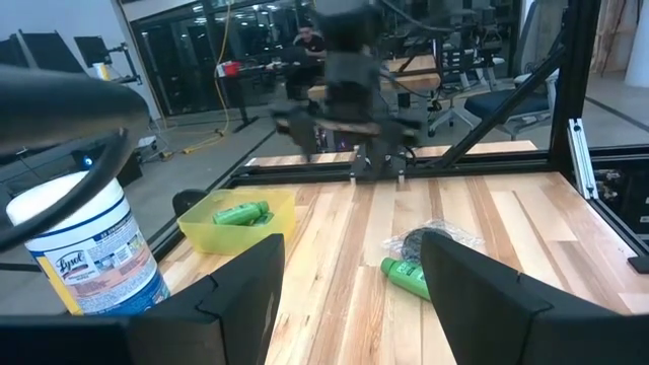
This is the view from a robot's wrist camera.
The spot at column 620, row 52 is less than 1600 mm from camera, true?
No
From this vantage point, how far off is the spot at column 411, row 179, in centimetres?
73.5 cm
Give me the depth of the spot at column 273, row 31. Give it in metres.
4.499 m
